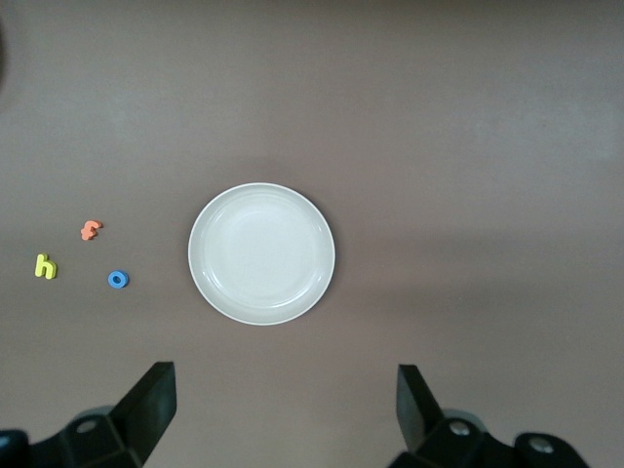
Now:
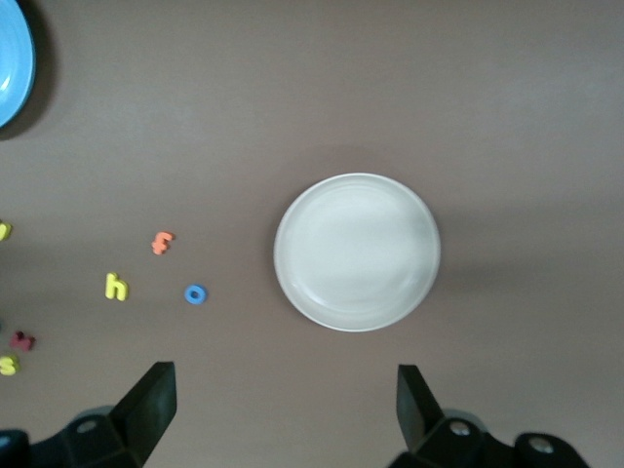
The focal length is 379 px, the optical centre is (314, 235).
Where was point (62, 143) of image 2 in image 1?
[5, 132]
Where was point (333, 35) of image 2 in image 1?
[254, 61]
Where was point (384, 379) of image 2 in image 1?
[284, 372]
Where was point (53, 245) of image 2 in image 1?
out of view
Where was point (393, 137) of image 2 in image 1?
[302, 155]
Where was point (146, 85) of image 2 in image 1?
[86, 88]
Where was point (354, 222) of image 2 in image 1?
[262, 227]
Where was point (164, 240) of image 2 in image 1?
[92, 228]
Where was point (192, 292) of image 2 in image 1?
[115, 277]
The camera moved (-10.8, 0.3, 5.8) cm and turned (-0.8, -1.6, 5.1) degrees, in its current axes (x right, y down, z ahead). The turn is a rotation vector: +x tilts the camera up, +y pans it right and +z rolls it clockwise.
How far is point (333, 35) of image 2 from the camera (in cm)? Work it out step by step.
Same point in image 1: (254, 61)
Lens distortion: small
Corrected for the turn = (254, 61) rotated by (0.8, 1.6, -5.1) degrees = (249, 61)
Shift in x = 249 - 333 = -84 px
Pixels from centre = 249 - 314 = -65 px
Depth = (focal length * move right - pixels from centre * move ahead) / shift = (379 * (-10.8) - (-65) * 5.8) / (-84) = (-4093.2 - (-377)) / (-84) = -3716.2 / (-84) = 44.2 cm
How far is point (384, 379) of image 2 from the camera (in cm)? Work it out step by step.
Same point in image 1: (284, 372)
Lens distortion: small
Corrected for the turn = (284, 372) rotated by (0.8, 1.6, -5.1) degrees = (307, 368)
Shift in x = 307 - 384 = -77 px
Pixels from centre = 307 - 314 = -7 px
Depth = (focal length * move right - pixels from centre * move ahead) / shift = (379 * (-10.8) - (-7) * 5.8) / (-77) = (-4093.2 - (-40.6)) / (-77) = -4052.6 / (-77) = 52.6 cm
